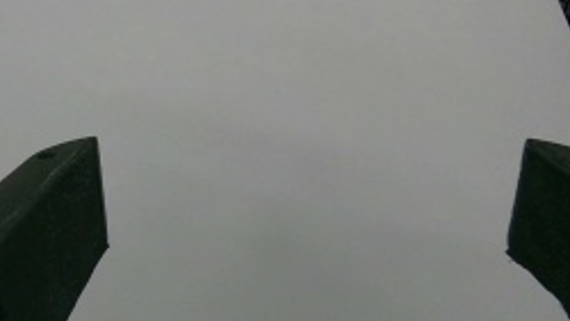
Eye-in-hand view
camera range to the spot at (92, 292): 6.0 inches
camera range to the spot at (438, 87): 9.8 inches
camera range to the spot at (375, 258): 7.1 inches
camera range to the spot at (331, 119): 8.7 inches
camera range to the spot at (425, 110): 9.3 inches
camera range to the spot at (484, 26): 11.5 inches
